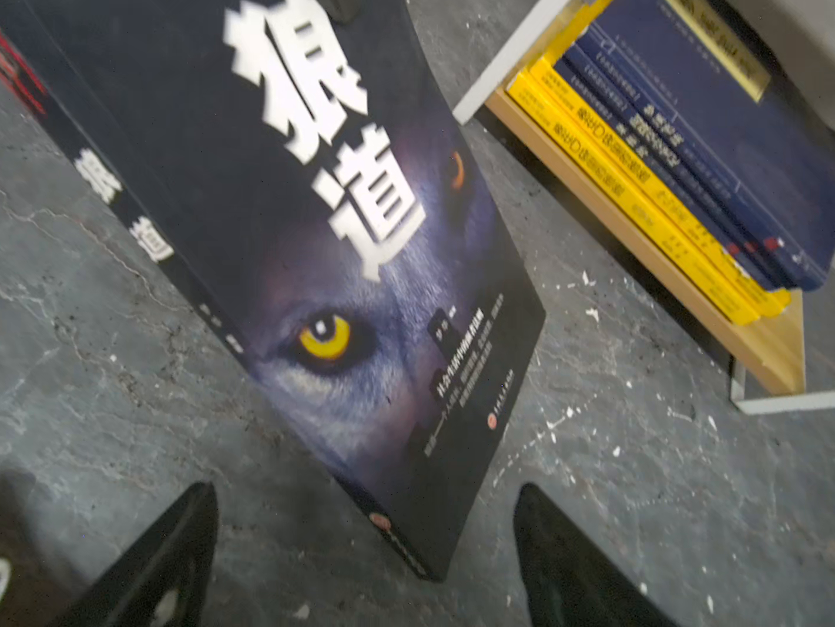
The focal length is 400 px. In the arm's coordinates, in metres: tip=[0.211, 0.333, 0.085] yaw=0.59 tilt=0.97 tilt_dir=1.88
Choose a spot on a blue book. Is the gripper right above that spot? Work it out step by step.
Blue book: pixel (577, 69)
Spot straight below the gripper: (288, 491)
Error right in the picture ~ 0.138 m
Error up in the picture ~ 0.204 m
Picture right, in the arm's axes = (cos(yaw), sin(yaw)) = (cos(0.59), sin(0.59)) = (0.831, 0.556)
Picture up, in the arm's axes = (-sin(yaw), cos(yaw)) = (-0.556, 0.831)
Move = error right * picture right + error up * picture up = 0.138 * (0.831, 0.556) + 0.204 * (-0.556, 0.831) = (0.001, 0.246) m
Goal = tip + move = (0.211, 0.333) + (0.001, 0.246) = (0.212, 0.579) m
Distance to move = sqrt(0.001**2 + 0.246**2) = 0.246 m
Lined up (within 0.02 m)? 0.246 >= 0.02, so no
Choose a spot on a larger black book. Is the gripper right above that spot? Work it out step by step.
Larger black book: pixel (256, 128)
Spot straight below the gripper: (288, 491)
Error right in the picture ~ -0.035 m
Error up in the picture ~ 0.095 m
Picture right, in the arm's axes = (cos(yaw), sin(yaw)) = (cos(0.59), sin(0.59)) = (0.831, 0.556)
Picture up, in the arm's axes = (-sin(yaw), cos(yaw)) = (-0.556, 0.831)
Move = error right * picture right + error up * picture up = -0.035 * (0.831, 0.556) + 0.095 * (-0.556, 0.831) = (-0.082, 0.059) m
Goal = tip + move = (0.211, 0.333) + (-0.082, 0.059) = (0.129, 0.392) m
Distance to move = sqrt((-0.082)**2 + 0.059**2) = 0.101 m
Lined up (within 0.02 m)? 0.101 >= 0.02, so no
